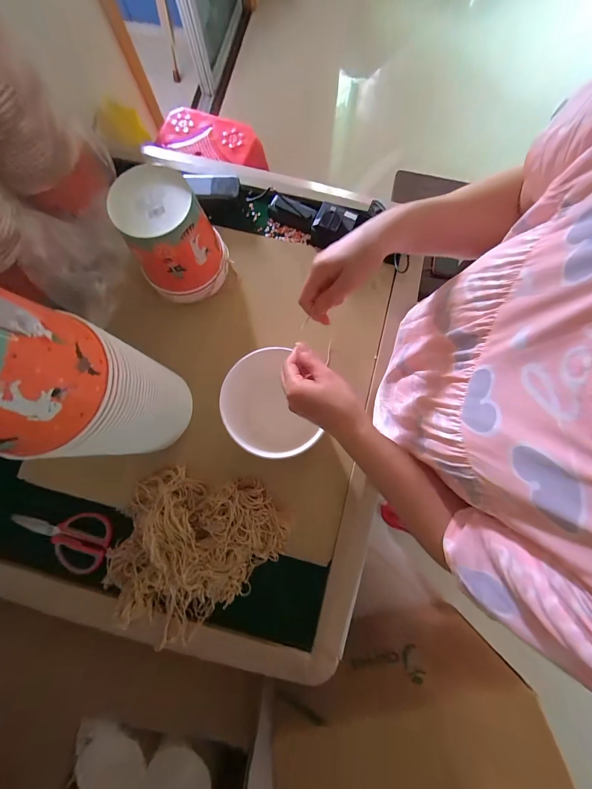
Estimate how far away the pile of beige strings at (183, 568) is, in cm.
50.3
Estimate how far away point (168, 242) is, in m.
0.473
